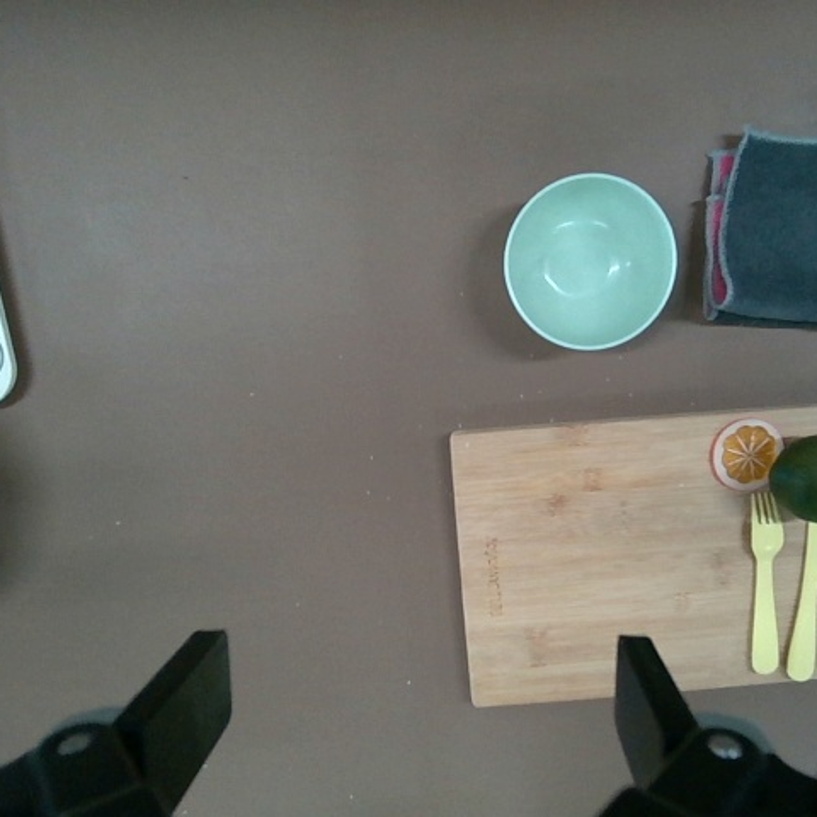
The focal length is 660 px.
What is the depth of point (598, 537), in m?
0.53
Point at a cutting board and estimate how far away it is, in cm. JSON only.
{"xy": [601, 531], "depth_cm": 53.0}
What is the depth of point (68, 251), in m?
0.50
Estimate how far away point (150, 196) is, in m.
0.49
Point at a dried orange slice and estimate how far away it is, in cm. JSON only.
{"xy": [746, 450], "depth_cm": 51.3}
